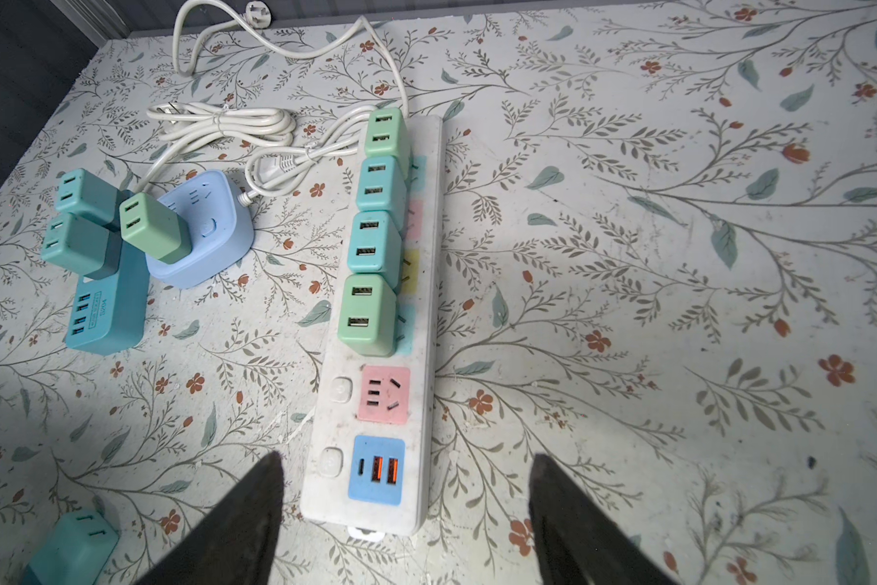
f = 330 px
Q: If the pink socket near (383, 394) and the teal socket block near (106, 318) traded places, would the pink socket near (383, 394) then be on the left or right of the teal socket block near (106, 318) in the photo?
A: Left
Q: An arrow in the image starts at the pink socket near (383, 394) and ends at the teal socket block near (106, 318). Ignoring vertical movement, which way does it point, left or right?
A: Left
